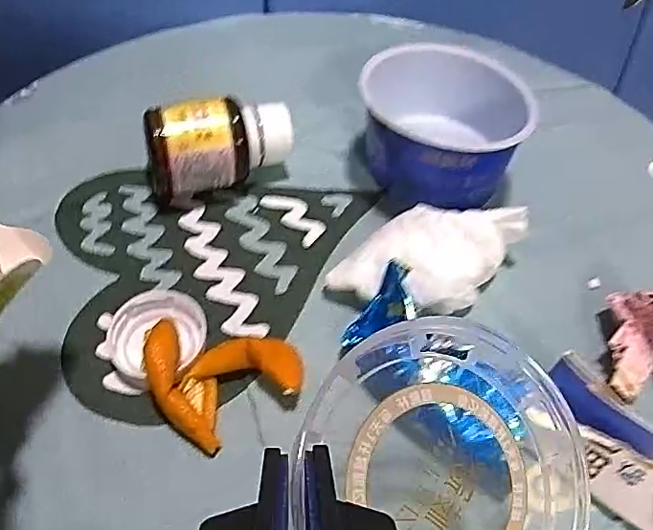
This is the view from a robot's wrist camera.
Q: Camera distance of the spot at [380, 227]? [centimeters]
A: 28.0 cm
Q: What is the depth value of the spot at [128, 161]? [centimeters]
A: 30.4 cm
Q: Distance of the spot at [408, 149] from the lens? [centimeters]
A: 25.4 cm
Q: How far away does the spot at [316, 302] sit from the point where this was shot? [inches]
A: 9.9 in
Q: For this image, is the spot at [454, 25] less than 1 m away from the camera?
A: yes
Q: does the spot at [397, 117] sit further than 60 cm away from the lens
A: no
